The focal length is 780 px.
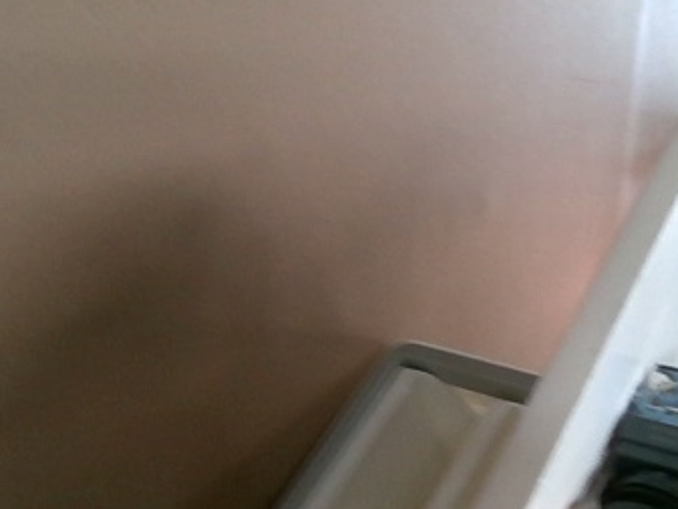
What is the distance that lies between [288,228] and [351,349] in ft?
0.329

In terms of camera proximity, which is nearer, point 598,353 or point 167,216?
point 598,353

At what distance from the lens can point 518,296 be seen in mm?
636

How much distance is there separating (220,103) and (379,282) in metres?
0.167

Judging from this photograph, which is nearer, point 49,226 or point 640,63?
point 49,226

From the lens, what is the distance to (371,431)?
18.29 inches

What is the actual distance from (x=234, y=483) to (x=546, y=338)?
0.382 meters

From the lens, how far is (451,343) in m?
0.564

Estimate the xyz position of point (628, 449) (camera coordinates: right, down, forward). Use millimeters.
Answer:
(83, 56, 216)

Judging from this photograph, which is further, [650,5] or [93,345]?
[650,5]

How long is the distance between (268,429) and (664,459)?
25.2 centimetres

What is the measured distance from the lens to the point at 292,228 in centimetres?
40.7

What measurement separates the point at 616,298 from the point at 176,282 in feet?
0.695

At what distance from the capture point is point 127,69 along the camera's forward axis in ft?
1.034

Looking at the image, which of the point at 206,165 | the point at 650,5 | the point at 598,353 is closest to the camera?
the point at 598,353

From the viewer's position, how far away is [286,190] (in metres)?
0.397

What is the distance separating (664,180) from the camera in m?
0.226

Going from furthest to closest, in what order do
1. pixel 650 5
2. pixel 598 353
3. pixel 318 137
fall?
1. pixel 650 5
2. pixel 318 137
3. pixel 598 353

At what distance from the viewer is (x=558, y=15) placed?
592mm

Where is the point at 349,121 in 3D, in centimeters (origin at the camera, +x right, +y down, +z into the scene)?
(0.6, -7.1, 42.5)

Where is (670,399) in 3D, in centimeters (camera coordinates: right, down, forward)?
(10.1, 4.4, 22.9)

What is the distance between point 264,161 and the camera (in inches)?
15.05

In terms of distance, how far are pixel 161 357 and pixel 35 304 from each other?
69mm
